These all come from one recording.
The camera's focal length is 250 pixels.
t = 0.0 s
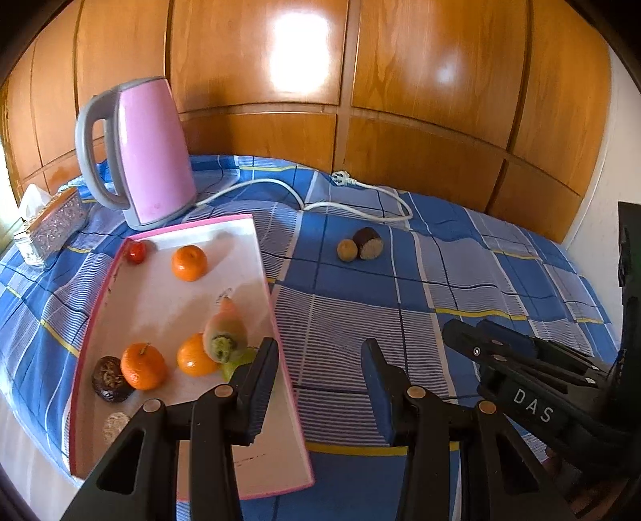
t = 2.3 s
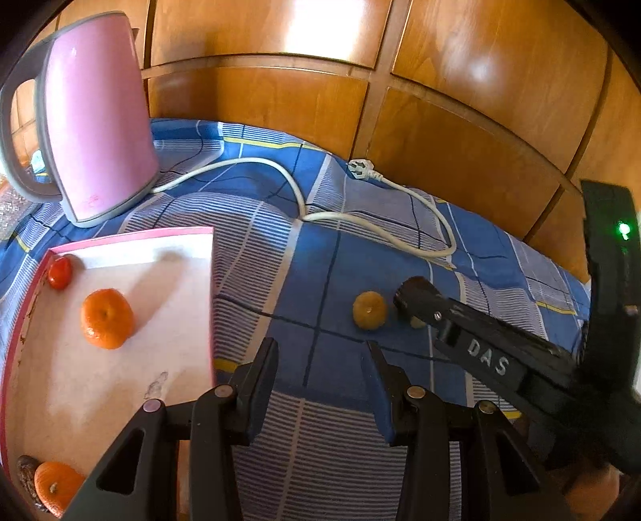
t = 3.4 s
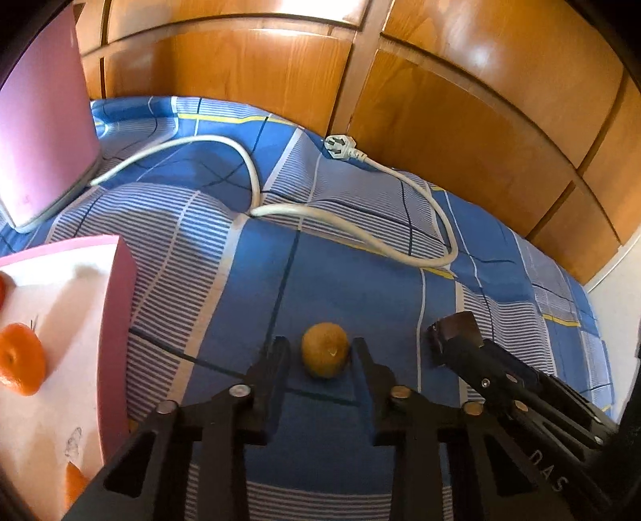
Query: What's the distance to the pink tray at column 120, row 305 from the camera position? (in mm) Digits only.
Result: 96
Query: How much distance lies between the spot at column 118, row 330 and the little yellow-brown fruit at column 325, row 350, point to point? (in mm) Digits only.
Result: 105
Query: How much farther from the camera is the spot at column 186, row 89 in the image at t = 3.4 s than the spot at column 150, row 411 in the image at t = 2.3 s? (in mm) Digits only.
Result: 150
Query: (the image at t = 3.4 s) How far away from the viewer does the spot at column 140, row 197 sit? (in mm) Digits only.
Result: 138
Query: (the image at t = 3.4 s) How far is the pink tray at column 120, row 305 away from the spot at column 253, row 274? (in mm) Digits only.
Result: 79
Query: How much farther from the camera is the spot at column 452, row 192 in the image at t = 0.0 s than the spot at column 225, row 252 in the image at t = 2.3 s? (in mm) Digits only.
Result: 276
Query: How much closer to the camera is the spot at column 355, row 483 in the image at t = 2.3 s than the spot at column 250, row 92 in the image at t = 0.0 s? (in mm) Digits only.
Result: 259
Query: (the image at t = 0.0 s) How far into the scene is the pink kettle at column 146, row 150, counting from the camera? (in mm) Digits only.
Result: 249
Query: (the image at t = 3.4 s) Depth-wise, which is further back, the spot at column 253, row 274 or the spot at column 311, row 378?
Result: spot at column 253, row 274
